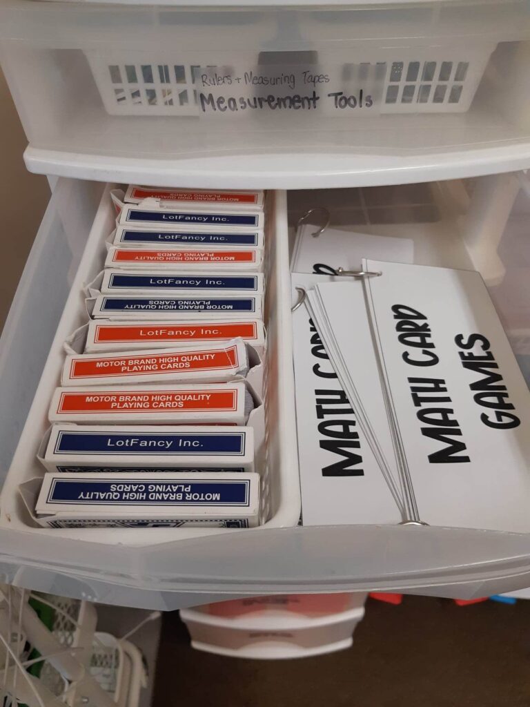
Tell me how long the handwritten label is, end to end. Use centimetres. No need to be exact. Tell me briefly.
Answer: It's 8 centimeters long.
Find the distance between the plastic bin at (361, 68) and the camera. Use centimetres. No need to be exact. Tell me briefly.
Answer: I'd say 31 centimeters.
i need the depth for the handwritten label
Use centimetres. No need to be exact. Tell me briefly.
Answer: Maybe 31 centimeters.
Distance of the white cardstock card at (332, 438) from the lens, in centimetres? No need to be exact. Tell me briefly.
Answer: Its depth is about 33 centimeters.
